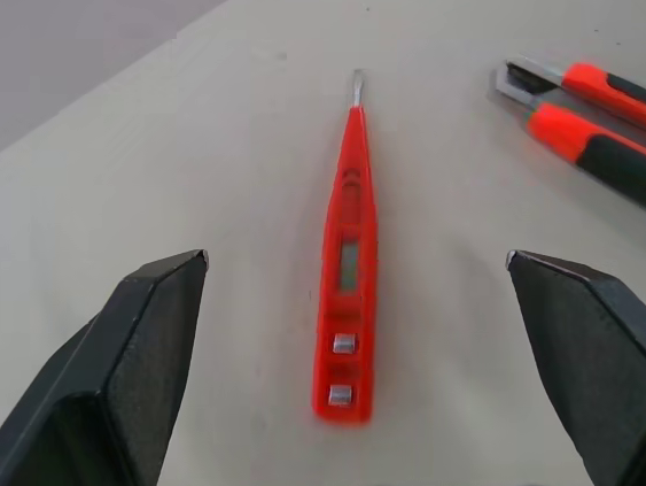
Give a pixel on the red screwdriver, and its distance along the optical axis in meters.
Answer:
(345, 310), 0.134 meters

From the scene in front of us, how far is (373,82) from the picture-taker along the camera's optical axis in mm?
172

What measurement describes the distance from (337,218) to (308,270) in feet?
0.067

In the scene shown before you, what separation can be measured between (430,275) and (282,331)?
1.97 inches

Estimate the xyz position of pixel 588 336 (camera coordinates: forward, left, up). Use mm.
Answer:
(74, -44, -15)

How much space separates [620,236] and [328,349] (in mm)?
97

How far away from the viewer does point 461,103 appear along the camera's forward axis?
16.2 cm

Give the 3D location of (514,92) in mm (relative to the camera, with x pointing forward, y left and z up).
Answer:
(158, -68, 53)

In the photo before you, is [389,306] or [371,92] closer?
[389,306]

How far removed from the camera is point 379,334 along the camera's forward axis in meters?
0.139

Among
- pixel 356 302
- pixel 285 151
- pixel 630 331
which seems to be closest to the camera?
pixel 630 331

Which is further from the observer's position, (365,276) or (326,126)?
(326,126)

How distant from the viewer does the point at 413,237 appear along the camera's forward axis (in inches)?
5.82

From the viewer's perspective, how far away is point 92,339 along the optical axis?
0.212 ft

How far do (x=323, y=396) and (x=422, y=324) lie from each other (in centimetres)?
3.7

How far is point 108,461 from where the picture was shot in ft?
0.208

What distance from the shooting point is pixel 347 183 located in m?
0.149

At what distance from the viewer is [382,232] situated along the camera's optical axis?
0.493ft
